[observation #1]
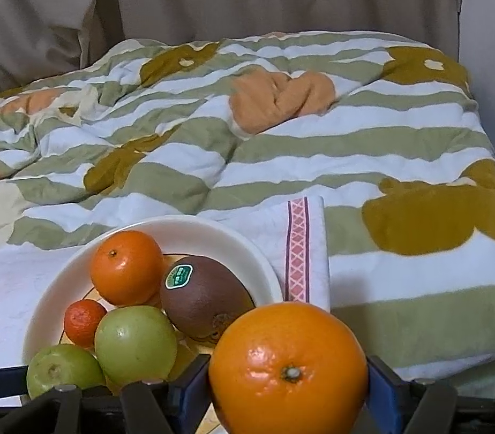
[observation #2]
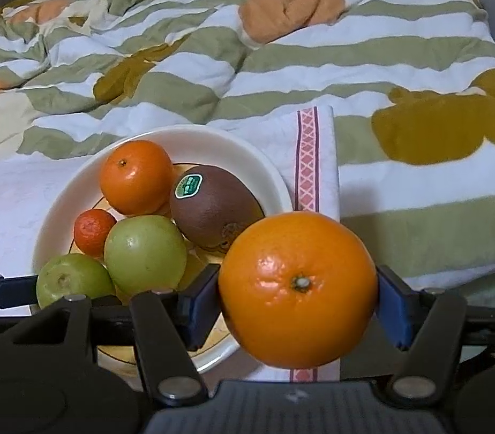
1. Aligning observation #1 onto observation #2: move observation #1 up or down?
up
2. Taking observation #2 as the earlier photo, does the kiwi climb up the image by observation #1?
no
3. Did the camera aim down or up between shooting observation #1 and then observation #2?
down
